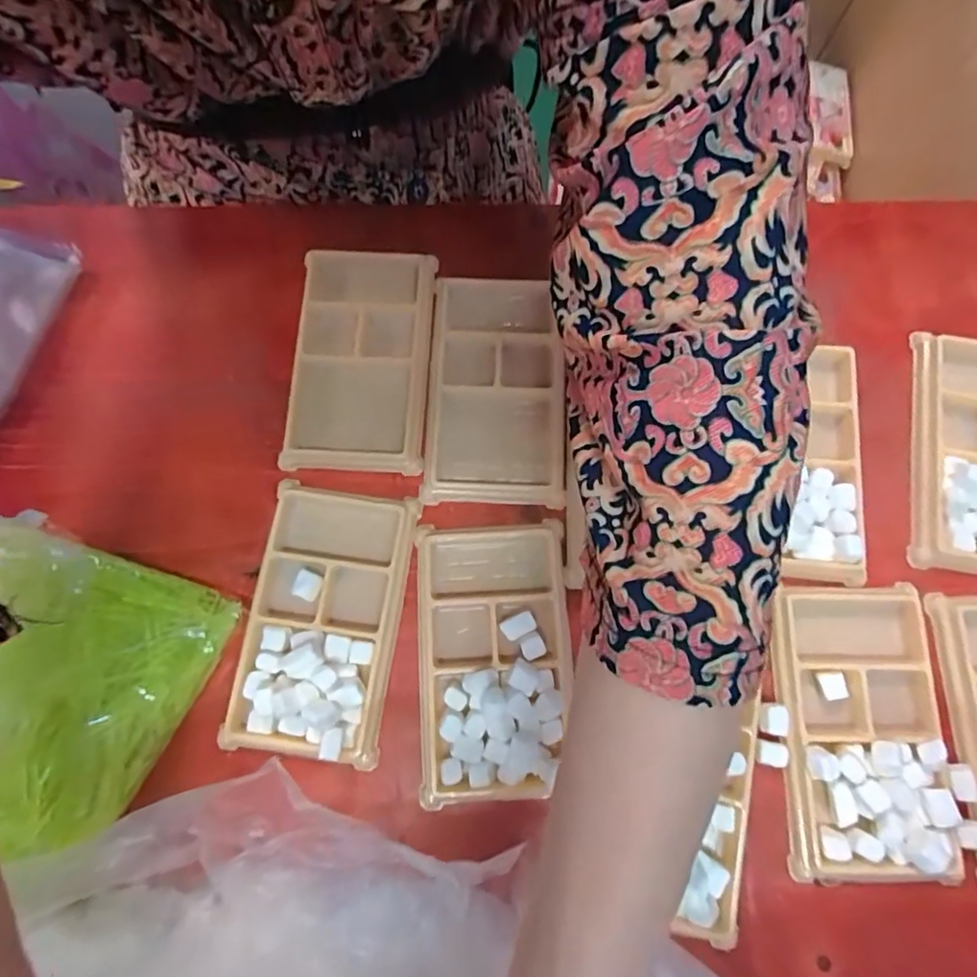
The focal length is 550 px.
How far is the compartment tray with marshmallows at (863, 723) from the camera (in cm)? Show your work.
Endpoints: (851, 588), (878, 883)
True span ≈ 14.6 cm
Apparent span = √((878 − 851)² + (883 − 588)²) = 296 px
Distance = focal length × true span / apparent span = 550 × 14.6 / 296 = 27.1 cm
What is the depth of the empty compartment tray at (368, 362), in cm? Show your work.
Endpoints: (366, 252), (350, 471)
True span ≈ 12.7 cm
Apparent span = √((366 − 350)² + (471 − 252)²) = 220 px
Distance = focal length × true span / apparent span = 550 × 12.7 / 220 = 31.8 cm
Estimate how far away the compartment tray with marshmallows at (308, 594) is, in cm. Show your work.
Endpoints: (341, 493), (299, 757)
True span ≈ 13.6 cm
Apparent span = √((341 − 299)² + (757 − 493)²) = 267 px
Distance = focal length × true span / apparent span = 550 × 13.6 / 267 = 28.0 cm
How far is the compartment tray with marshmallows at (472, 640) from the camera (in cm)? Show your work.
Endpoints: (488, 528), (494, 802)
True span ≈ 13.7 cm
Apparent span = √((494 − 488)² + (802 − 528)²) = 274 px
Distance = focal length × true span / apparent span = 550 × 13.7 / 274 = 27.5 cm
